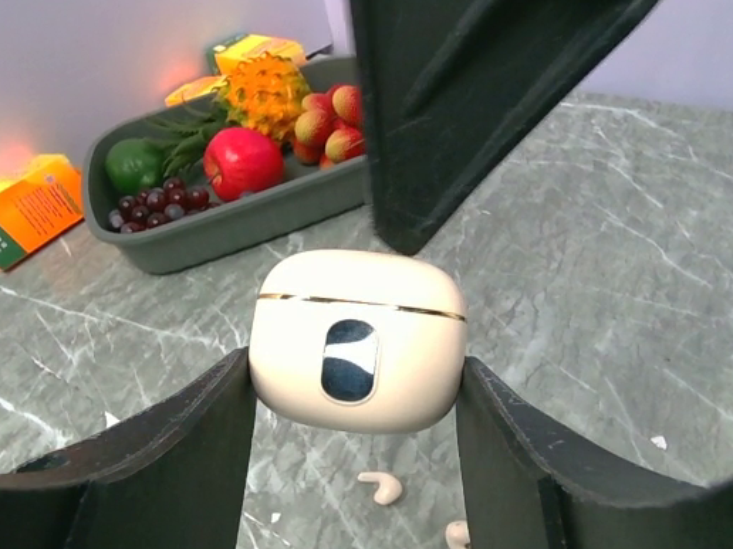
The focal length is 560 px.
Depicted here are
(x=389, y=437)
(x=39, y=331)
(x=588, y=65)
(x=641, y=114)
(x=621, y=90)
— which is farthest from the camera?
(x=621, y=90)

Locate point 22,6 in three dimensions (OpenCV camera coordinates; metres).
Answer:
(-0.357, -0.278, 0.596)

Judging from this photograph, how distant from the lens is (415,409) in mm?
130

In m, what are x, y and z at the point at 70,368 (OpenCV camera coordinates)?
(-0.251, 0.080, 0.472)

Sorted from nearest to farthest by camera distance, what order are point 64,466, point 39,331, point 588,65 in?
1. point 64,466
2. point 588,65
3. point 39,331

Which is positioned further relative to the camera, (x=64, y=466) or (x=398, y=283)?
(x=398, y=283)

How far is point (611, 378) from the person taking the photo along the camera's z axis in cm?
37.4

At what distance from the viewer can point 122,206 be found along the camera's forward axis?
1.785 feet

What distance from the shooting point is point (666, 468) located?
0.321 meters

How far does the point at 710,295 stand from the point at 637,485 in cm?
41.4

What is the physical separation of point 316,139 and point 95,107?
0.996 feet

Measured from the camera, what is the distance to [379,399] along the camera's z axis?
12.8cm

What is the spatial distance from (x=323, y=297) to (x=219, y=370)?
0.029 m

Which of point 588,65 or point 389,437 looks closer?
point 588,65

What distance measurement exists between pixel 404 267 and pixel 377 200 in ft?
0.059

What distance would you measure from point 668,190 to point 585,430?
0.276m

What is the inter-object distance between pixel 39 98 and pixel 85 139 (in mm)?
70

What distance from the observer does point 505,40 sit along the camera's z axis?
11.9 cm

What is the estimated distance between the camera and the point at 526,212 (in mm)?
520

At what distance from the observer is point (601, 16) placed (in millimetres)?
112

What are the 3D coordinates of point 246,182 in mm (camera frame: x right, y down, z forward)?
(-117, -90, 551)

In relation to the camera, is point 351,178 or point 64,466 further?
point 351,178

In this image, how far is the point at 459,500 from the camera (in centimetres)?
33.0
